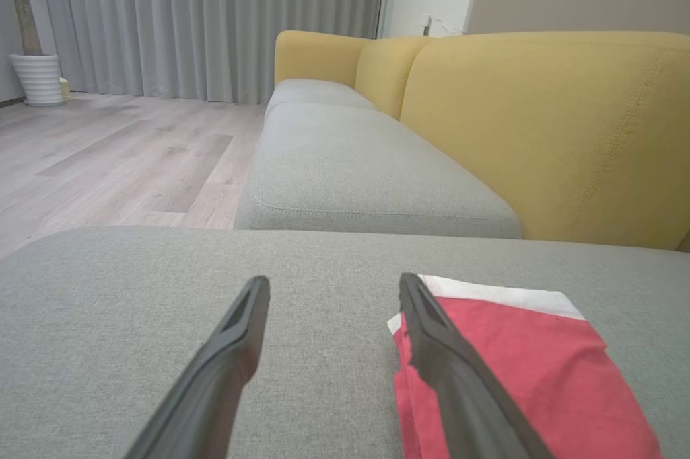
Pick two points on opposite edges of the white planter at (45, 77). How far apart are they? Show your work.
Real size ≈ 29.1 cm
Edge pixels: (20, 81), (59, 76)
Size in the image = √((59 - 20)² + (81 - 76)²) = 39 px
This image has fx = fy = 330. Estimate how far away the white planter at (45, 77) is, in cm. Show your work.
Depth = focal length × real size / size in the image = 330 × 29.1 / 39 = 246.2 cm
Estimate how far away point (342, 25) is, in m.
3.159
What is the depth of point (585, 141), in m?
0.561
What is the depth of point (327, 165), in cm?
68.1
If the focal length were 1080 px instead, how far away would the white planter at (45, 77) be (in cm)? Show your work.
Depth = focal length × real size / size in the image = 1080 × 29.1 / 39 = 805.8 cm
